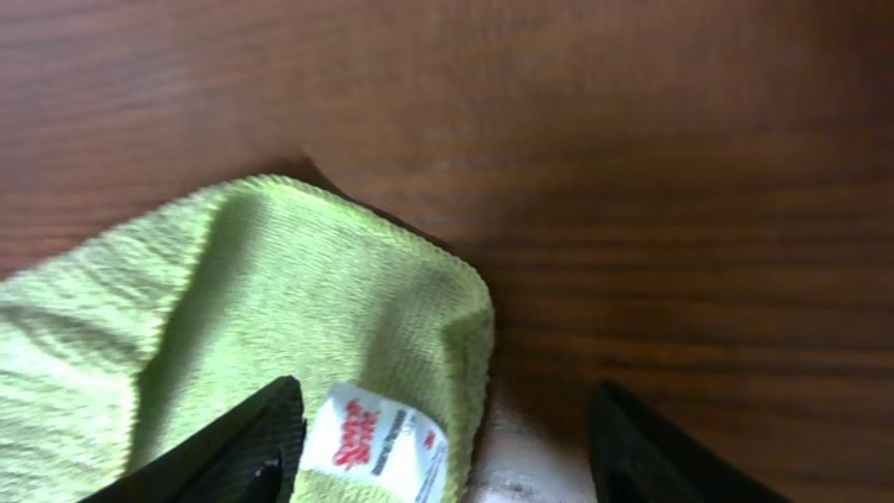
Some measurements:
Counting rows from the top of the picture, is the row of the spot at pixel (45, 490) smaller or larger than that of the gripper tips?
larger
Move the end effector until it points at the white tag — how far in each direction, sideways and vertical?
left by 1.5 cm / down by 1.3 cm
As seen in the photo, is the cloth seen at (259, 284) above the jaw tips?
yes
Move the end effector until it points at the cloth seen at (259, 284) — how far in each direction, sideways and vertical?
left by 5.2 cm / up by 0.9 cm
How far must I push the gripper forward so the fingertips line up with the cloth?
4.0 cm
